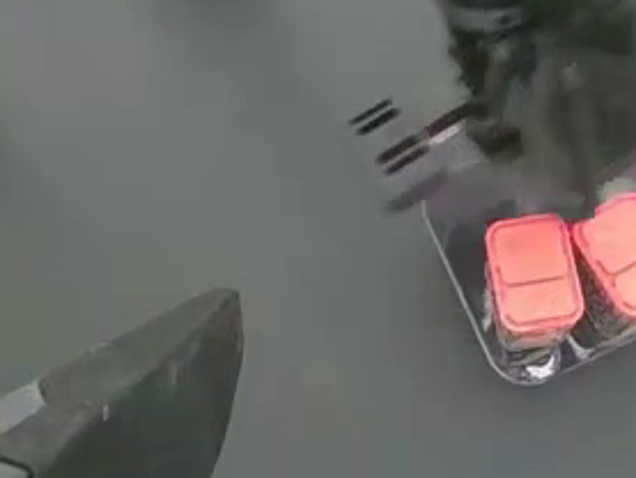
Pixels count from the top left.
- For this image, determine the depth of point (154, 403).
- About 0.081 meters
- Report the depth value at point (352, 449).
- About 0.494 meters
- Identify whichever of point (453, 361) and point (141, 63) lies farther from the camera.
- Point (141, 63)
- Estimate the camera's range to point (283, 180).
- About 0.559 meters
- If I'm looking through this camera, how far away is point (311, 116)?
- About 0.571 meters
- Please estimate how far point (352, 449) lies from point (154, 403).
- About 0.431 meters
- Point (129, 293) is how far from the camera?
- About 0.557 meters
